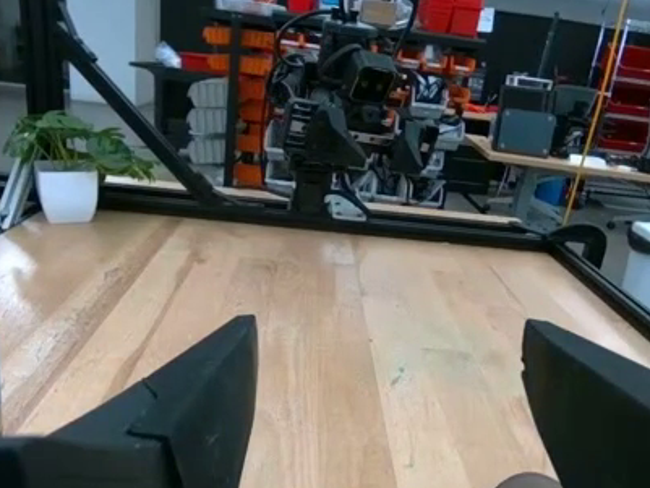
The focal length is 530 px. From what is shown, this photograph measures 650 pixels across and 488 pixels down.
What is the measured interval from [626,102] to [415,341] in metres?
5.128

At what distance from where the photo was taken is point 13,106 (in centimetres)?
524.6

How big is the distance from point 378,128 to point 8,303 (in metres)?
0.405

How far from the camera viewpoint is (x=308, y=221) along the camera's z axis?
765 millimetres

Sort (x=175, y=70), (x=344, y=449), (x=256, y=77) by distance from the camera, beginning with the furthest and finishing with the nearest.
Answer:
(x=175, y=70) > (x=256, y=77) > (x=344, y=449)

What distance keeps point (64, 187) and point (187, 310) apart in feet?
0.943

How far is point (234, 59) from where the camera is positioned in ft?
8.994

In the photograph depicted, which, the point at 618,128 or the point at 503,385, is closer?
the point at 503,385

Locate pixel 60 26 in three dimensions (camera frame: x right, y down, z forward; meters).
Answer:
(-0.332, -0.273, 0.673)

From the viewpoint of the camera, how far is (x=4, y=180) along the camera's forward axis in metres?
0.766

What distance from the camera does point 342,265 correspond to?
25.50 inches

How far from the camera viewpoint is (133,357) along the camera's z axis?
0.416 meters

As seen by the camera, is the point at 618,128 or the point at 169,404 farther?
the point at 618,128

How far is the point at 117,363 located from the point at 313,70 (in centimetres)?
42.2

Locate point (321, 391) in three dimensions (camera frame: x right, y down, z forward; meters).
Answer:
(-0.002, 0.113, 0.399)

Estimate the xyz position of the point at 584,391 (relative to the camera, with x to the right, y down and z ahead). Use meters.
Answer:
(0.041, 0.023, 0.081)

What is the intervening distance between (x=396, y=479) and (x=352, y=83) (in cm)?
41.5

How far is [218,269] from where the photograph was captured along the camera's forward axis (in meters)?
0.592

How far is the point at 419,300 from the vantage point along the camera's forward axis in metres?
0.574

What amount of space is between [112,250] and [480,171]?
4.249 m

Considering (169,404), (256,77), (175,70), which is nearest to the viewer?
(169,404)

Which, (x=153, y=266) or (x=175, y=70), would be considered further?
(x=175, y=70)

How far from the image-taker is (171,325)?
470 millimetres
